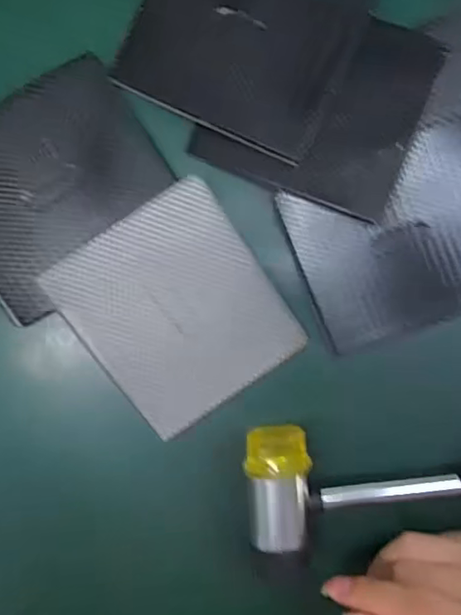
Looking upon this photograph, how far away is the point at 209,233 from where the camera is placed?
0.320 m

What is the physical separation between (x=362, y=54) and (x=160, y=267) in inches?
6.00

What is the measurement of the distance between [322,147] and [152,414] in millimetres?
171

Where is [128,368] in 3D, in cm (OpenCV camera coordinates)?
(-5.4, 3.4, 32.8)

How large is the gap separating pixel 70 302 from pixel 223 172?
0.107 metres

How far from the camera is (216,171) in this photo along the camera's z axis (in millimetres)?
330

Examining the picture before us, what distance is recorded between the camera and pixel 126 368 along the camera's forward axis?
0.328m

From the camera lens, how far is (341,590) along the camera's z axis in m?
0.290

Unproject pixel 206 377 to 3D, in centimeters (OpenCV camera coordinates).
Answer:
(-1.2, 3.9, 32.8)

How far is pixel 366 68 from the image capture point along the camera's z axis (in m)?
0.300

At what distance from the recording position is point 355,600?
0.932 feet

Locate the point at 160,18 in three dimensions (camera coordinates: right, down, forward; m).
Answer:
(-0.035, -0.150, 0.323)

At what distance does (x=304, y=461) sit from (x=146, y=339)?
108 mm

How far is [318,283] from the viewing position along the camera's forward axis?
0.324 metres

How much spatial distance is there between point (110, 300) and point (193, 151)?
92 mm

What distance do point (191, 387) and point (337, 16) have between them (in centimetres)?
21.0

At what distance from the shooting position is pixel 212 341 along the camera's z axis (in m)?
0.327

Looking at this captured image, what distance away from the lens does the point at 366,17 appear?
30.0cm
